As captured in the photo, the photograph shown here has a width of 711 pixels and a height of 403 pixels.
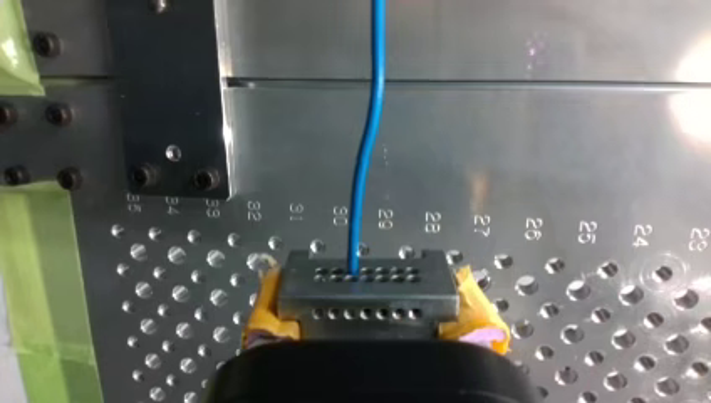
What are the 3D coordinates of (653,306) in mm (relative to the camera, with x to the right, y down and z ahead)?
(118, 36, 203)

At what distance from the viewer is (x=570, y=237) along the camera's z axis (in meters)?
0.202

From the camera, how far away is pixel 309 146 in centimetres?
21.3

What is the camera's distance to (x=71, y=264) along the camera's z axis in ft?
0.841

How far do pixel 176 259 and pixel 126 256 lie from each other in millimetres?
27

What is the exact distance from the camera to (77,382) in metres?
0.278

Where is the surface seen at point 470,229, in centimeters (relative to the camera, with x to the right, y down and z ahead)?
(4.7, 0.6, 20.9)

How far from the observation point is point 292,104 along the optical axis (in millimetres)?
209

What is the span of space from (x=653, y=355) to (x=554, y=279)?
0.168ft

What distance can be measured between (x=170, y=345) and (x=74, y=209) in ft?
0.270

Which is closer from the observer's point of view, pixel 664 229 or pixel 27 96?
pixel 664 229

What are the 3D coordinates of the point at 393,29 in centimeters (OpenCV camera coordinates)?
(1.3, -7.1, 19.2)

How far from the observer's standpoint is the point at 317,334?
11.2 cm

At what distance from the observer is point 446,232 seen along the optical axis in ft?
0.694

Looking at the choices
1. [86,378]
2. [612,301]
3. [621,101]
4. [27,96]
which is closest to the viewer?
[621,101]

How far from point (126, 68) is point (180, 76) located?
2.5 cm

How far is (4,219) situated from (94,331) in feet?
0.238

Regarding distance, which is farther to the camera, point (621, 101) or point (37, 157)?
point (37, 157)

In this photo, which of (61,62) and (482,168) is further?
(61,62)

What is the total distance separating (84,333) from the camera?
0.876 ft

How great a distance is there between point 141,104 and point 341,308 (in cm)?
15.6

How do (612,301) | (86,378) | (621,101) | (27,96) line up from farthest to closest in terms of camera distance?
1. (86,378)
2. (27,96)
3. (612,301)
4. (621,101)

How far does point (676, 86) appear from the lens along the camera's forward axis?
17.9 centimetres
